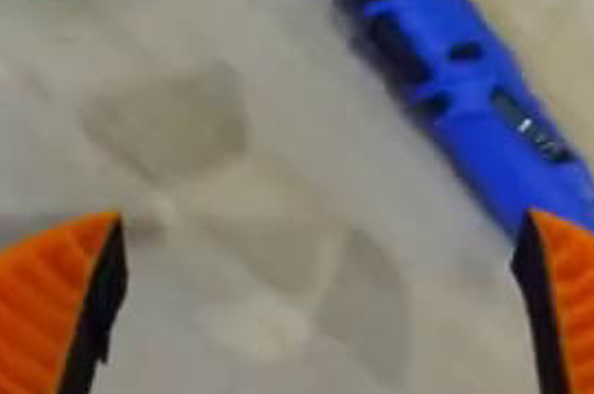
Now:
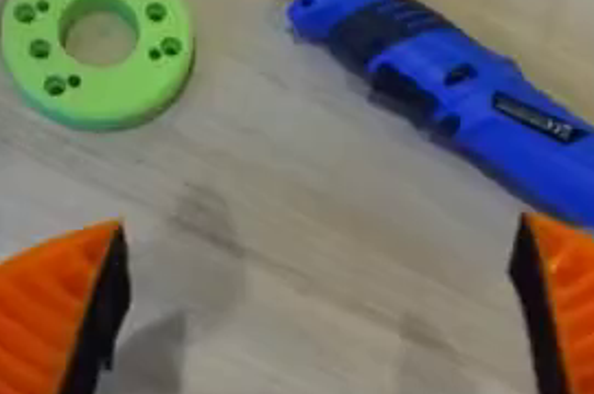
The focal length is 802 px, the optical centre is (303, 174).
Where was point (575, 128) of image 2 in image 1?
[562, 149]
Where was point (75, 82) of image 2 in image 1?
out of view
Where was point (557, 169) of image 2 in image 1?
[529, 187]
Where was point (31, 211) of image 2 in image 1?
out of view
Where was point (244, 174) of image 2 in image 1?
[179, 91]
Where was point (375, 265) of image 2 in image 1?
[298, 239]
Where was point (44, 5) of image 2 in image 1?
out of view
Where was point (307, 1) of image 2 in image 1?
out of view
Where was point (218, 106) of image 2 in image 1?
[171, 0]
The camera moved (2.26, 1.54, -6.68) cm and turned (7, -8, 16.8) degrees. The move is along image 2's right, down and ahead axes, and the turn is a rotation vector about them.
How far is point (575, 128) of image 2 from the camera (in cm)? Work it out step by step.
Match in image 1: (562, 149)
Lens distortion: small
Without the rotation = (562, 149) rotated by (-7, 8, -16.8) degrees = (685, 152)
Parallax in x = 685 - 575 = 110 px
Pixels from centre = 685 - 303 = 382 px
Depth = (focal length * move right - pixels from centre * move ahead) / parallax = (802 * 2.26 - 382 * (-6.68)) / 110 = (1812.52 - (-2551.76)) / 110 = 4364.28 / 110 = 39.7 cm
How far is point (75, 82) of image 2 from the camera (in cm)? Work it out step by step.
Match in image 1: out of view, so can't triangulate
Depth by eye: about 38.0 cm
